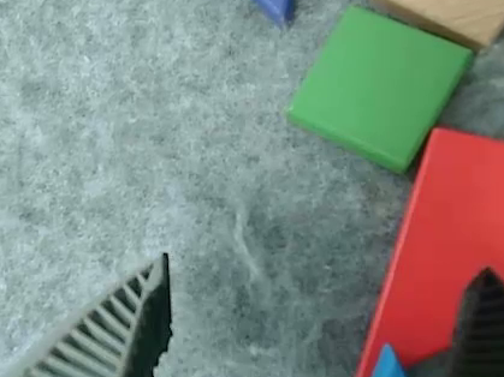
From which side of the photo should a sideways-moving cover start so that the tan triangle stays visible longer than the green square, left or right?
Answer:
left
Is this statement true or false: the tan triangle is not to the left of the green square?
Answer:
true
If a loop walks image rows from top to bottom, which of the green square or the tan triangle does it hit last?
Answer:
the green square
